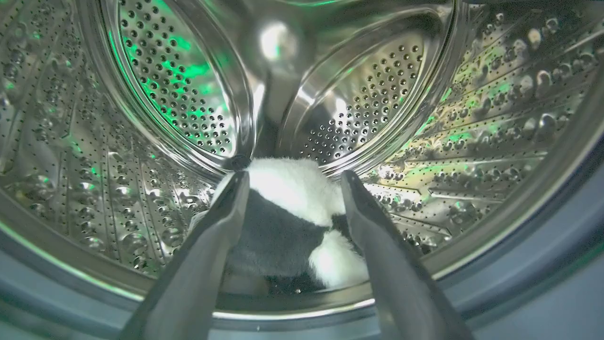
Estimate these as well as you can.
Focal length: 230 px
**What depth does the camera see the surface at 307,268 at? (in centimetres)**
20.1 cm.

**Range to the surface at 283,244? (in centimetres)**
20.9 cm.

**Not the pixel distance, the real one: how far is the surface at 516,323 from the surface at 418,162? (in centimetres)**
24.8 cm.

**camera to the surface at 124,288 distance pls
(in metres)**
0.157 m.

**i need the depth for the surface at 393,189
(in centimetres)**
34.0 cm.

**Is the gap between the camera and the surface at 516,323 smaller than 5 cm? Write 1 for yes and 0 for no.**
0

